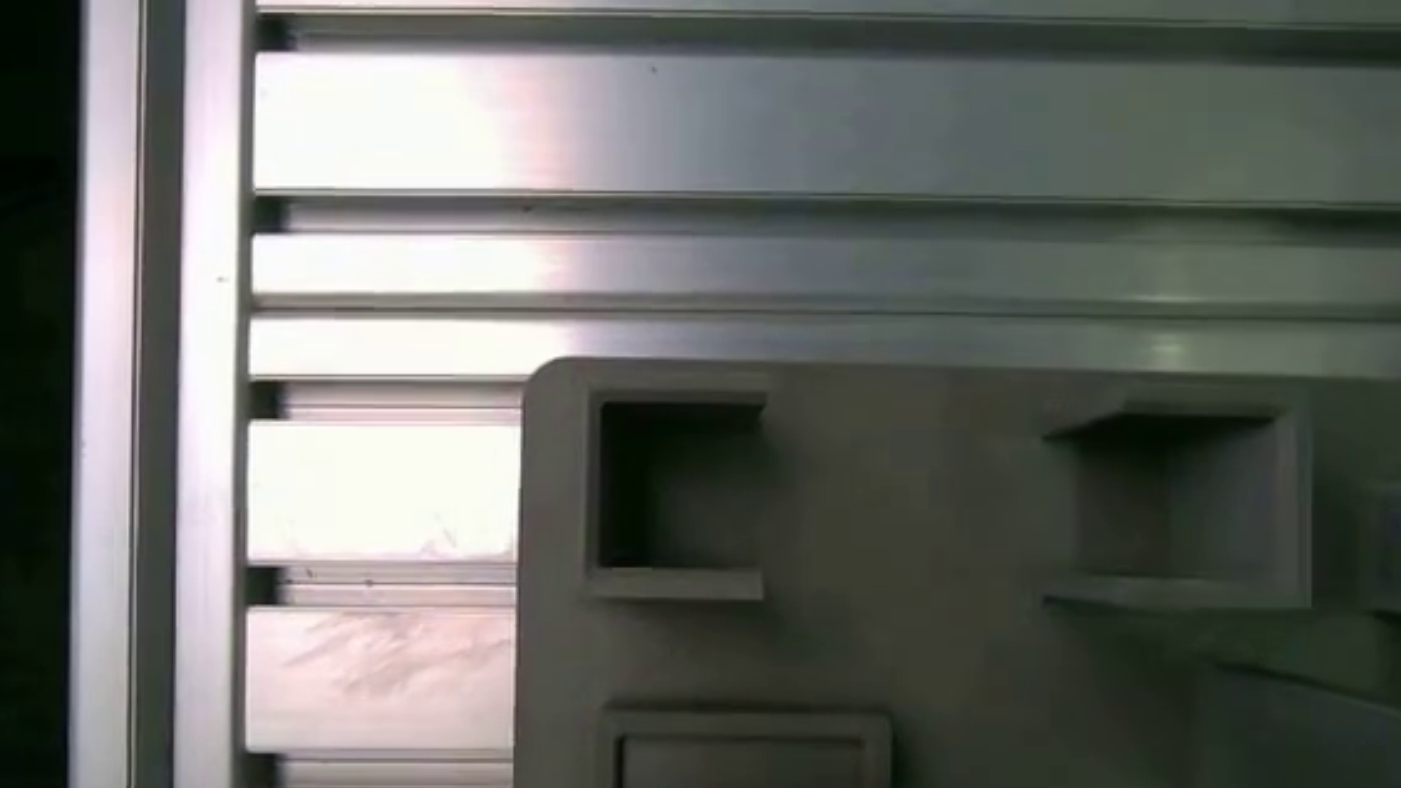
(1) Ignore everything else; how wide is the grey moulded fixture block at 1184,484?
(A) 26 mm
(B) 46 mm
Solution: B
